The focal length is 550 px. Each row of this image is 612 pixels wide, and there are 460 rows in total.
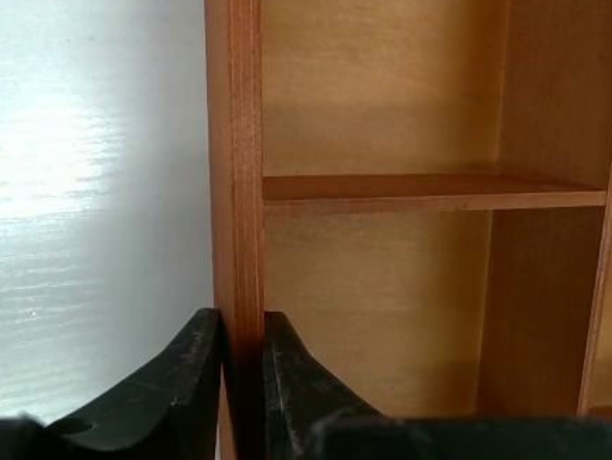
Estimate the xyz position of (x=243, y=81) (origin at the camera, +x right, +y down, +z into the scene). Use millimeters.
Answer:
(-12, -27, 101)

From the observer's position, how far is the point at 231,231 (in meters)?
0.109

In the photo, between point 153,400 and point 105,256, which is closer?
point 153,400

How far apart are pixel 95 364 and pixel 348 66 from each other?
109mm

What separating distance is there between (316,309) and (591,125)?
3.36 inches

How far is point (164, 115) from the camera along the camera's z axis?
0.142 metres

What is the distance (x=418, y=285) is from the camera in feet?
0.562

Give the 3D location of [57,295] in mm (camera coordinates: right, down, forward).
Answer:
(-68, 18, 143)

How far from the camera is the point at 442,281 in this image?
0.173 metres

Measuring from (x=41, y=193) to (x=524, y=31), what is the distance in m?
0.137

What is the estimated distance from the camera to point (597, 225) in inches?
5.24

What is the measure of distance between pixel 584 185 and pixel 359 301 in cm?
6.7

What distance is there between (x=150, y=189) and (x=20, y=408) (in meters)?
0.073

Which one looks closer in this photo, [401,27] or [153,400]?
[153,400]

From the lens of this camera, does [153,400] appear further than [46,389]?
No

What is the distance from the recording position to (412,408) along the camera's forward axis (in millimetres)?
180

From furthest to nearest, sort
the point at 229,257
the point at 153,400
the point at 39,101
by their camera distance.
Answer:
the point at 39,101
the point at 229,257
the point at 153,400

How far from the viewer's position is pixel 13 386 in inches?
5.69

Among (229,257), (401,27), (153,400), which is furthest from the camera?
(401,27)

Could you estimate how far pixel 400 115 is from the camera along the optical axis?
0.159m

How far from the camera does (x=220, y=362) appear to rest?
0.418 feet

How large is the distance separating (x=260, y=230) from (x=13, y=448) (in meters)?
0.076

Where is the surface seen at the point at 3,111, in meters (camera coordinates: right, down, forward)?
(-0.075, -0.029, 0.131)
